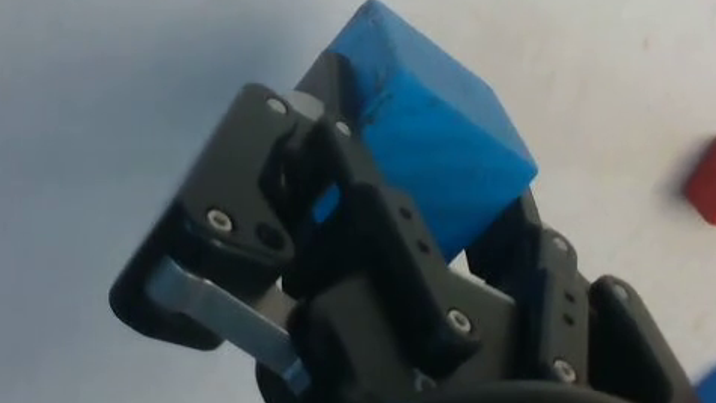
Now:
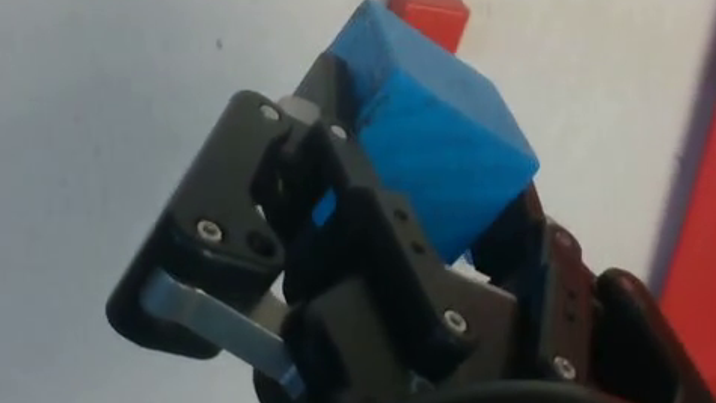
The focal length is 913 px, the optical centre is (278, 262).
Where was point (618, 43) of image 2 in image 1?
out of view
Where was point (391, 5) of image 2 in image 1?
[715, 163]
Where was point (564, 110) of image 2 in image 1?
out of view
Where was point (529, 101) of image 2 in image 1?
out of view
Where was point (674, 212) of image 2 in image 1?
out of view
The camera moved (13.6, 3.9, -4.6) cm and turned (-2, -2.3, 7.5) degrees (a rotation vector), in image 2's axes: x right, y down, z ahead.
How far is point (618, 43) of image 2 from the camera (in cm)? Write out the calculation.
Match in image 1: out of view, so can't triangulate
Estimated depth ≈ 44.7 cm
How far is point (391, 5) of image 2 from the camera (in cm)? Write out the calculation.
Match in image 1: (715, 163)
Lens distortion: small
Without the rotation = (715, 163) rotated by (2, 2.3, -7.5) degrees = (744, 68)
Shift in x = 744 - 391 = 353 px
Pixels from centre = 744 - 278 = 466 px
Depth = (focal length · move right - pixels from centre · move ahead) / shift = (913 · 13.6 - 466 · (-4.6)) / 353 = (12416.8 - (-2143.6)) / 353 = 14560.4 / 353 = 41.2 cm
